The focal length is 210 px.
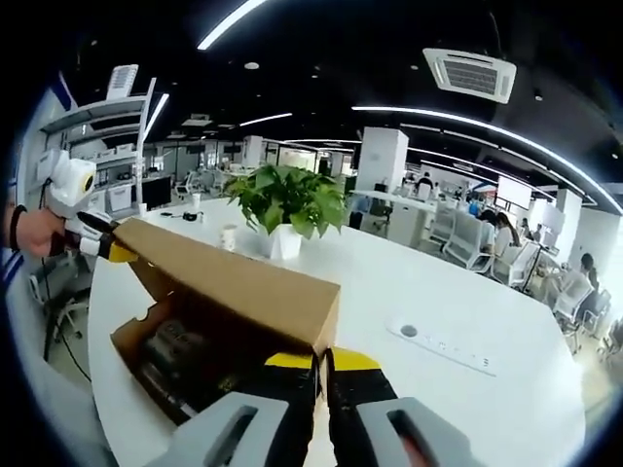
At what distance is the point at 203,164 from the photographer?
528.2 cm

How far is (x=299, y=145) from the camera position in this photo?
5.45 meters

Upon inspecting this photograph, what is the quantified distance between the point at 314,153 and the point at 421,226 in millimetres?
3927

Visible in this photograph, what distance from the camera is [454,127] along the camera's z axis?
133.19 inches

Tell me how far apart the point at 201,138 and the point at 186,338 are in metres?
7.02

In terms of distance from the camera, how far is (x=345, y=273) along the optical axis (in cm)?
62.6

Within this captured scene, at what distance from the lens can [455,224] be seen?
6.795 feet

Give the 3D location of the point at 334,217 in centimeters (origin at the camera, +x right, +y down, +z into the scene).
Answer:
(3.8, -10.0, 60.6)

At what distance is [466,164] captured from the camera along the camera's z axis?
475.9 centimetres

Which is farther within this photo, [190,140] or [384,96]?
[190,140]

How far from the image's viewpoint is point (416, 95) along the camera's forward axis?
2481mm

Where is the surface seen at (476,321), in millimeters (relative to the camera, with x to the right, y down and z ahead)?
(439, 200, 437)

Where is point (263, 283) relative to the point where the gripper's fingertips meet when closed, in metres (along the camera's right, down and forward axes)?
(-0.044, -0.037, -0.014)

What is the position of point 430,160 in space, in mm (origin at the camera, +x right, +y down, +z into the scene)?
(3381, -2821, 5277)

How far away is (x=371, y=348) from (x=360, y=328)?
0.195 ft

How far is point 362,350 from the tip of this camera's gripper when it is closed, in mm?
266

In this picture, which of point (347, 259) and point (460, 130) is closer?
point (347, 259)

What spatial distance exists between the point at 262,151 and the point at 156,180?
442.0 cm

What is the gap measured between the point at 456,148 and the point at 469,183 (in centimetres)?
118.1

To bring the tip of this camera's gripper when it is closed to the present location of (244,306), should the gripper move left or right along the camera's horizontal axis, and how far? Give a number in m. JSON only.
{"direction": "left", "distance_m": 0.052}

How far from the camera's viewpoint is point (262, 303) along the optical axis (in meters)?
0.10

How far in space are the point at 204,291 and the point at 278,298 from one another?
47 millimetres

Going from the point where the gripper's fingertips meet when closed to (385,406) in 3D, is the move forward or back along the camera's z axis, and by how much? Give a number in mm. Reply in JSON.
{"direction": "back", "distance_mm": 77}

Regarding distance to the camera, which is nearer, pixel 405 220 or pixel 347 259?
pixel 347 259

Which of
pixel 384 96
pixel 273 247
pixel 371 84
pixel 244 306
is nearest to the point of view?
pixel 244 306

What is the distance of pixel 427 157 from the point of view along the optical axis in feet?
17.27

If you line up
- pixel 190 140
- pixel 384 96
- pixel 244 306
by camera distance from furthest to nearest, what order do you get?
pixel 190 140
pixel 384 96
pixel 244 306
